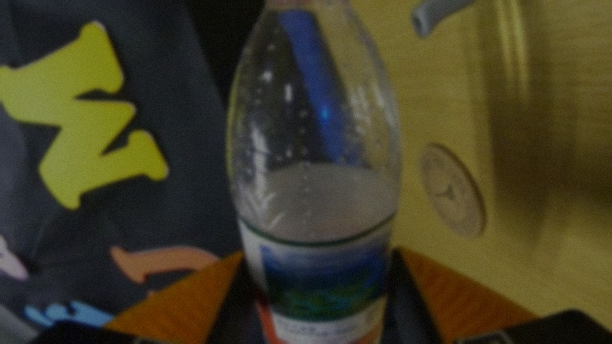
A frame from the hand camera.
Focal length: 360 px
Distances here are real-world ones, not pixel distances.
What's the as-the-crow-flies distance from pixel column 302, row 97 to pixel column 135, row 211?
About 0.644 m
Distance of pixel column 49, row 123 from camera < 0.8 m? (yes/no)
Yes
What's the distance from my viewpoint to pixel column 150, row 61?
About 0.546 m
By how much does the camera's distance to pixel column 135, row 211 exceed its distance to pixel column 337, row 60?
About 0.540 m
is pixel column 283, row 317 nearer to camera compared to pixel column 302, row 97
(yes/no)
No
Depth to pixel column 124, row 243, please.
About 0.655 m
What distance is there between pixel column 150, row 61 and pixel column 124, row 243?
About 0.417 m
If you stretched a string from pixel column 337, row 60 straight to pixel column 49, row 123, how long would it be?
About 0.691 m
